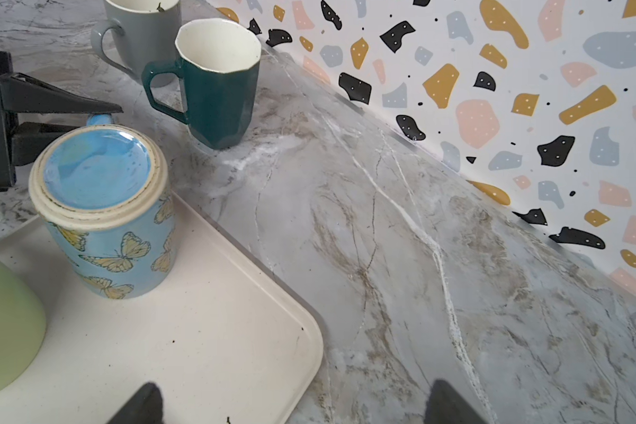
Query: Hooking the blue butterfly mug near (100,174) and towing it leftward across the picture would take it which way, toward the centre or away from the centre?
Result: Away from the centre
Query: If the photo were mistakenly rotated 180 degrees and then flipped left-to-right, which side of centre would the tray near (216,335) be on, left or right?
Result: Left
